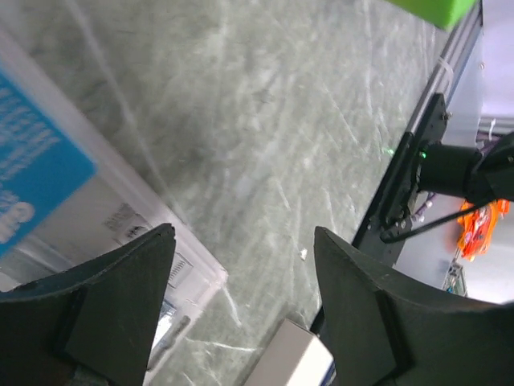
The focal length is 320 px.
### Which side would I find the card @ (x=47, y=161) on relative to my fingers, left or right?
left

